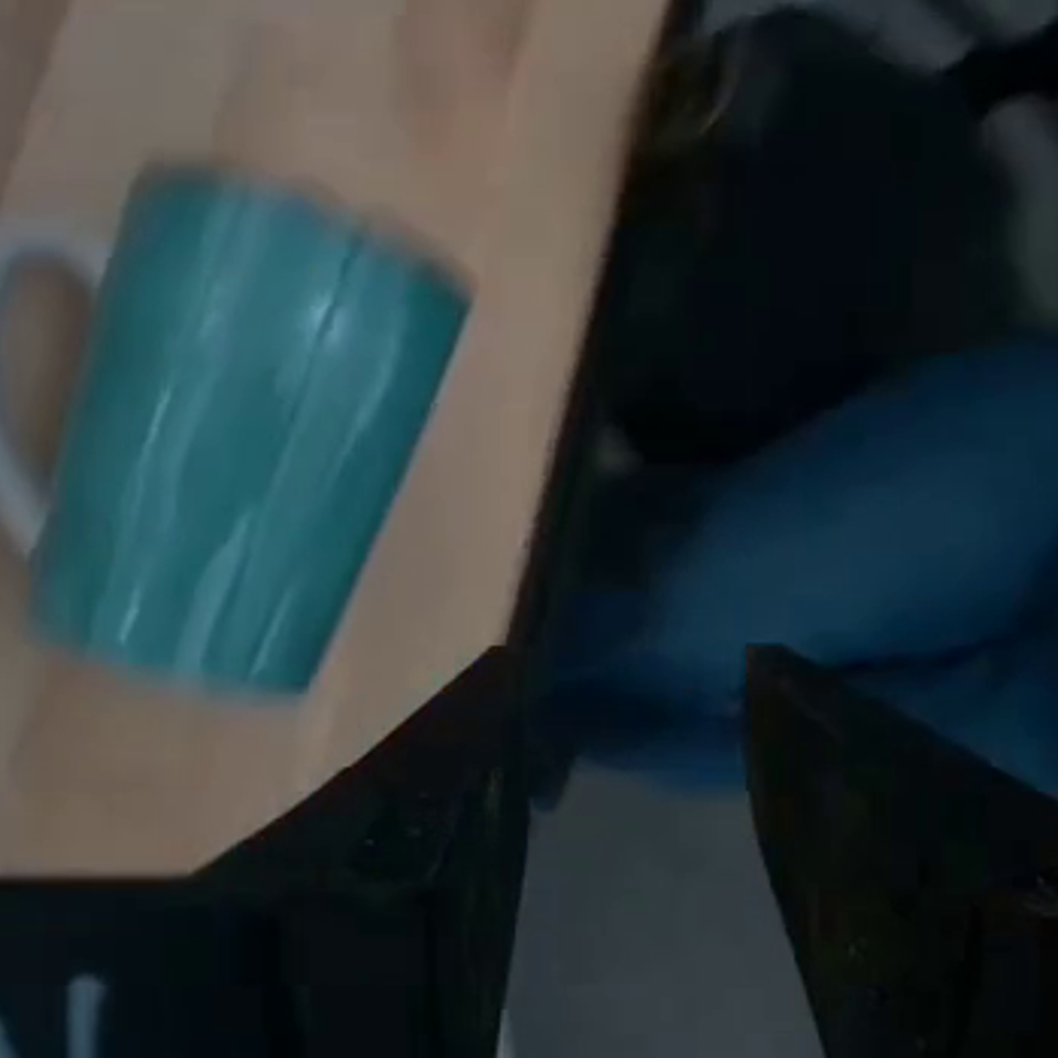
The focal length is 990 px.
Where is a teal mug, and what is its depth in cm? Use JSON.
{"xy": [237, 422], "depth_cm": 23.5}
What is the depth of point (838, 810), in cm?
7.8
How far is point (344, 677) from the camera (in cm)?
34.0
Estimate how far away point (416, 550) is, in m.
0.353
